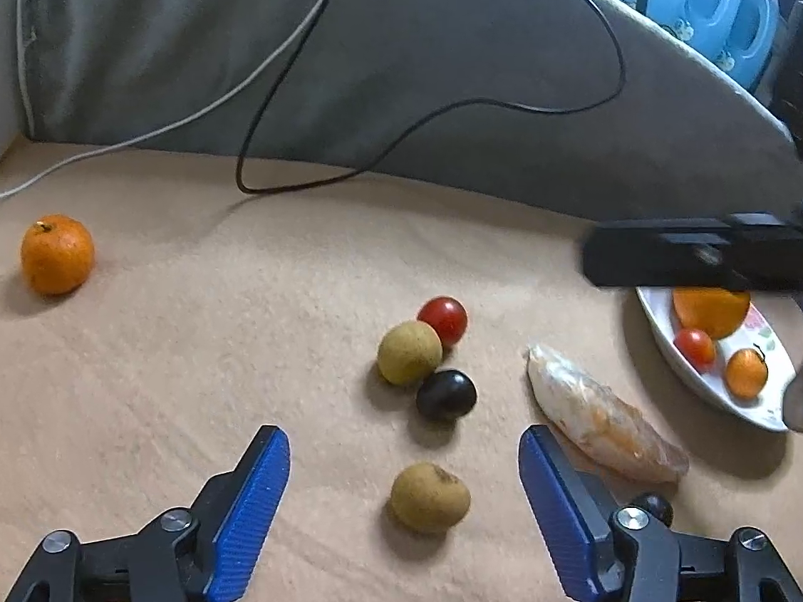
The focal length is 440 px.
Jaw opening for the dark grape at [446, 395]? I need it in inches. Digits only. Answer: 1.0
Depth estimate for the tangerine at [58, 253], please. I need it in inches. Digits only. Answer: 6.0
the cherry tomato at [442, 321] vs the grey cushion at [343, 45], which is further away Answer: grey cushion
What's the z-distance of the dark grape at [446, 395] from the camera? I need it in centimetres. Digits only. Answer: 17.3
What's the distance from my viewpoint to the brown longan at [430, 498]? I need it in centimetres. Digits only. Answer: 13.8
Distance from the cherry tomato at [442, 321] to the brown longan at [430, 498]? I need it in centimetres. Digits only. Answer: 8.6
